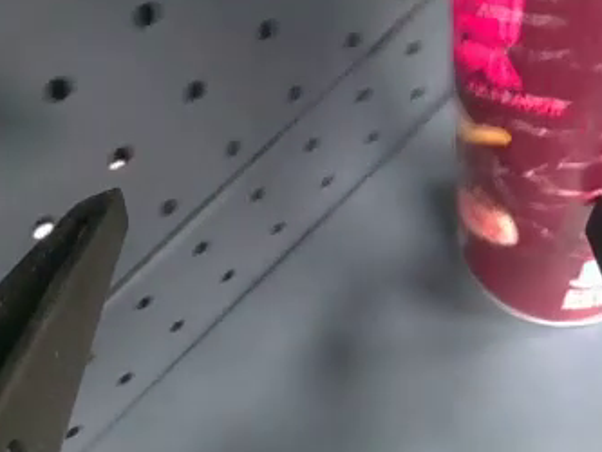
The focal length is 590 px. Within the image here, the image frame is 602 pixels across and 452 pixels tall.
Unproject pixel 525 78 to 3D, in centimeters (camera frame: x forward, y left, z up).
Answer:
(13.1, -4.9, 3.2)

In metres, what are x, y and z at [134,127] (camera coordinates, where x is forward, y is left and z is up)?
(0.145, 0.040, 0.024)

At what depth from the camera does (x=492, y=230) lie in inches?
6.89

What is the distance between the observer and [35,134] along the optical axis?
0.128m

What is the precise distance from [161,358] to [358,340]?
6.9 centimetres

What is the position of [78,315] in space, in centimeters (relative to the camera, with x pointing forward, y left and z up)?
(10.2, 3.8, -1.6)

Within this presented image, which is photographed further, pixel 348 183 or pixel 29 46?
pixel 348 183

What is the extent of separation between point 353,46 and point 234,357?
11.3 cm

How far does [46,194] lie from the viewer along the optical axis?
13.9 cm

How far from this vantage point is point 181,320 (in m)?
0.204

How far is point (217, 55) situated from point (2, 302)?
0.083 meters

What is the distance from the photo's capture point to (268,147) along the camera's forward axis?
184 mm

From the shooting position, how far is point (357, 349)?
20.3 cm

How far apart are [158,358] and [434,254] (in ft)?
0.346

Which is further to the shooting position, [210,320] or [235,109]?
[210,320]

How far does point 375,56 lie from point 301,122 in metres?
0.034

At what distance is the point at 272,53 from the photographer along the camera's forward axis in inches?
6.38

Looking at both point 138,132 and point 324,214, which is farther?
point 324,214

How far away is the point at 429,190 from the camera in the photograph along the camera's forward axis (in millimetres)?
226

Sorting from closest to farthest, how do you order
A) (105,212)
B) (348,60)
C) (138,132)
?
(105,212), (138,132), (348,60)

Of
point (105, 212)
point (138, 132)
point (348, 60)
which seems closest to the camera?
point (105, 212)

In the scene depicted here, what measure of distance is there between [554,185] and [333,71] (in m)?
0.074

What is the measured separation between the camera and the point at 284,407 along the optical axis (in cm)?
19.9
